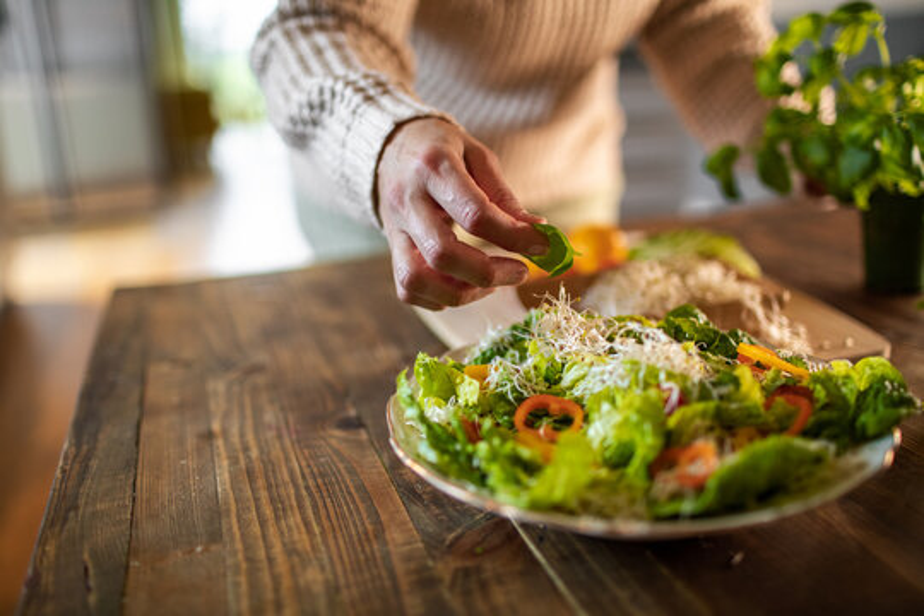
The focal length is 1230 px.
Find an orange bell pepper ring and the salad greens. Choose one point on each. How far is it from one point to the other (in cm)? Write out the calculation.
Orange bell pepper ring: at (553, 409), depth ≈ 70.8 cm
Salad greens: at (644, 416), depth ≈ 64.7 cm
Difference across the image ≈ 4.3 cm
Depth difference = 70.8 - 64.7 = 6.1 cm
Total distance = sqrt(difference across the image^2 + depth difference^2) = sqrt(4.3^2 + 6.1^2) = 7.5 cm
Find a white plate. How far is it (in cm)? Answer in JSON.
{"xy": [645, 531], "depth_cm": 60.1}
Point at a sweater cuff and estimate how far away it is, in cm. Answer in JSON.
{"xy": [373, 146], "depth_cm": 84.7}
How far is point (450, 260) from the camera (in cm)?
73.3
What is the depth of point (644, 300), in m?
0.926
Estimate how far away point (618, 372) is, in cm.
69.1
